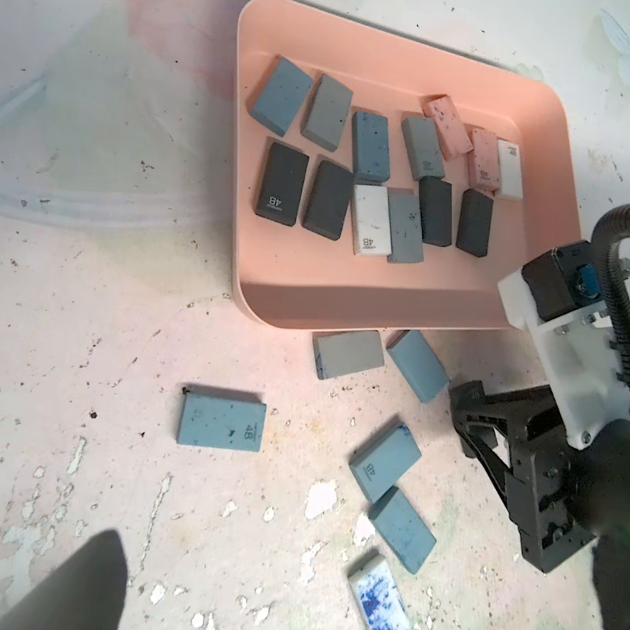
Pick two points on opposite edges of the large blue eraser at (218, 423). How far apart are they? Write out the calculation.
True size ≈ 4.3 cm
Opposite edges: (181, 417), (262, 430)
Apparent size = √((262 - 181)² + (430 - 417)²) = 82 px
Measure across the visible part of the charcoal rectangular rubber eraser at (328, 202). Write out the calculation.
True size ≈ 4.6 cm
Opposite edges: (319, 234), (339, 164)
Apparent size = √((339 - 319)² + (234 - 164)²) = 73 px
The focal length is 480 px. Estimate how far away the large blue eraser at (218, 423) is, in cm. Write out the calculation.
Distance = focal length · true size / apparent size = 480 · 4.3 / 82 = 25.2 cm
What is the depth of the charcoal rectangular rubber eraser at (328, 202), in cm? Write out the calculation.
Distance = focal length · true size / apparent size = 480 · 4.6 / 73 = 30.2 cm
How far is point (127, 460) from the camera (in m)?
0.244
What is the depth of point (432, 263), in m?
0.353
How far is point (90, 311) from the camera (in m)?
0.248
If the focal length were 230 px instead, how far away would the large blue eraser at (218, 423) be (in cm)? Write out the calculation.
Distance = focal length · true size / apparent size = 230 · 4.3 / 82 = 12.1 cm
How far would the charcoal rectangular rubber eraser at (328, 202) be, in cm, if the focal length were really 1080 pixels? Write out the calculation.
Distance = focal length · true size / apparent size = 1080 · 4.6 / 73 = 68.1 cm
